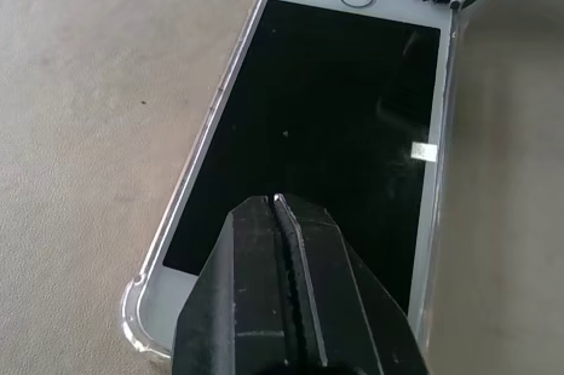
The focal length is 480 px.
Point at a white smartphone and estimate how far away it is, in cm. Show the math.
Position in the image: (328, 110)
Opposite edges: (191, 158), (440, 183)
Size in the image = sqrt((440 - 191)^2 + (183 - 158)^2) = 250 px
Actual size ≈ 6.1 cm
Depth = focal length * actual size / size in the image = 480 * 6.1 / 250 = 11.7 cm
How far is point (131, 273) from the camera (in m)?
0.117
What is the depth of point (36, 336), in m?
0.111
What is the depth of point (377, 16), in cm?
14.3
